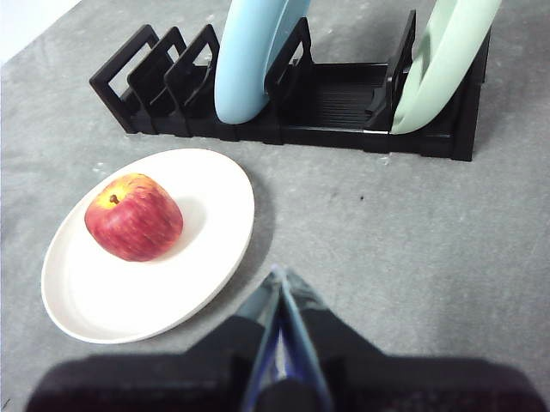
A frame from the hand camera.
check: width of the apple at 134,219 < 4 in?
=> yes
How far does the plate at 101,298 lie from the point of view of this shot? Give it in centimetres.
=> It's roughly 34 cm from the lens.
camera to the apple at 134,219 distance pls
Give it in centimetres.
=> 31 cm or so.
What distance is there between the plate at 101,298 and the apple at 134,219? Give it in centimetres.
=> The distance is about 9 cm.
